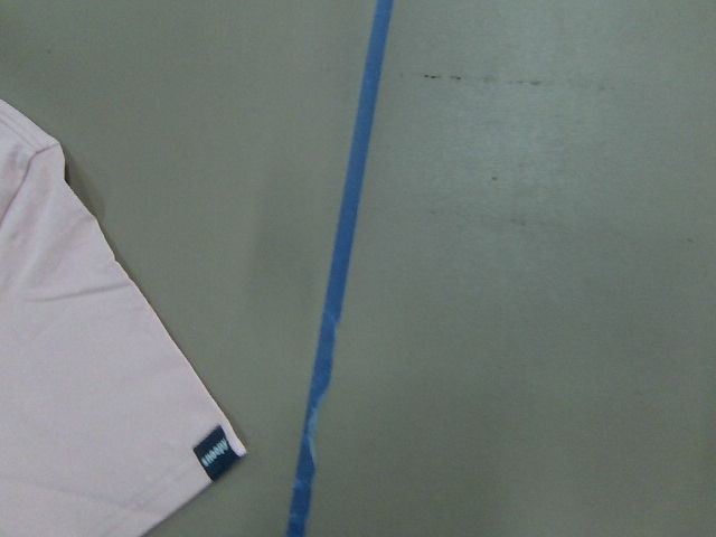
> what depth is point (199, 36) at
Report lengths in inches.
12.6 inches
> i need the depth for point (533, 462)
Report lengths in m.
0.250 metres
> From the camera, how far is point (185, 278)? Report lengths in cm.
29.2 centimetres
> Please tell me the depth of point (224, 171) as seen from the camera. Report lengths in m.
0.301 metres
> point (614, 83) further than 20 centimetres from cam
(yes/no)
yes
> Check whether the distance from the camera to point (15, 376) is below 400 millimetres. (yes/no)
yes
